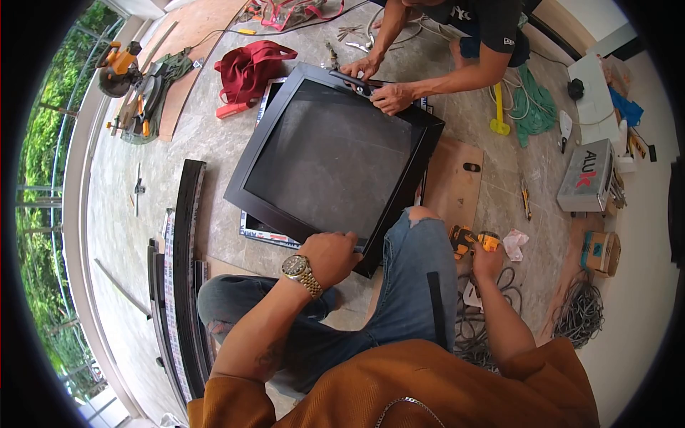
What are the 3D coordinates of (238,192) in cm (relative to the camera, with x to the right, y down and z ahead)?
(-36.8, -6.4, 64.4)

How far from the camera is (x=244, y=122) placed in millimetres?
757

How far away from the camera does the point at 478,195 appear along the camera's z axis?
0.729 m

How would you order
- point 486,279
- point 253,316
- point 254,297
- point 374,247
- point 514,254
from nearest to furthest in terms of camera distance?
point 253,316, point 254,297, point 486,279, point 374,247, point 514,254

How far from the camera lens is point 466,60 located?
64.7 cm

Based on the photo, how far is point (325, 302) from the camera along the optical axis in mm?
616

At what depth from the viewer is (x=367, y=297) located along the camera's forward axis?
2.459 ft

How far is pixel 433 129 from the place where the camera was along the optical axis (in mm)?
617

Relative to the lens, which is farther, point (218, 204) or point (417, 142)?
point (218, 204)

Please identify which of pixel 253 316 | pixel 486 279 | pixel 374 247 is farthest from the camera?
pixel 374 247

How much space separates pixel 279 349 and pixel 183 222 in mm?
714

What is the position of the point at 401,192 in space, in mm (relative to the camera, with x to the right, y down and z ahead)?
(147, -57, 634)

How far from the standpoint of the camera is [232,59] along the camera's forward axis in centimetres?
61.7

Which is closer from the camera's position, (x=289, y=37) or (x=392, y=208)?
(x=392, y=208)

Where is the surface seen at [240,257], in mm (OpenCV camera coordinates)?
(-432, 177, 764)

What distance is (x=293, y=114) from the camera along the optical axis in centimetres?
75.3

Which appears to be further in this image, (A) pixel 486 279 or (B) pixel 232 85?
(B) pixel 232 85

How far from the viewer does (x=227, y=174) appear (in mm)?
761

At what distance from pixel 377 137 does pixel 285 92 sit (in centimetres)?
36.0

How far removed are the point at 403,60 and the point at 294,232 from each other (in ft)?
2.622

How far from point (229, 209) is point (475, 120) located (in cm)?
104.2

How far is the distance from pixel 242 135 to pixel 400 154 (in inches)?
24.03

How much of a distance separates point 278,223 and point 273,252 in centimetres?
17.7
